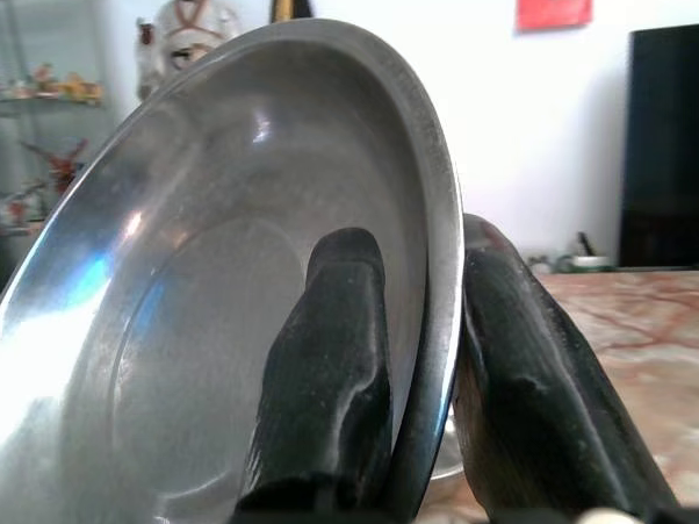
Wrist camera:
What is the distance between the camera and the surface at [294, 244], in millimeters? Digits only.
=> 148
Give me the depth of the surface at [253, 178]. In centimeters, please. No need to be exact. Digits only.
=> 17
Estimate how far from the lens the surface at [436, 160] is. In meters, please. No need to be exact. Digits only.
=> 0.08
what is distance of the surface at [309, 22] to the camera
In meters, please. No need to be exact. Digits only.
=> 0.13
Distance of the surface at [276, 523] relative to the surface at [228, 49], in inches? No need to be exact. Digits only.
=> 6
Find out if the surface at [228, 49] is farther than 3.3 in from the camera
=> Yes.
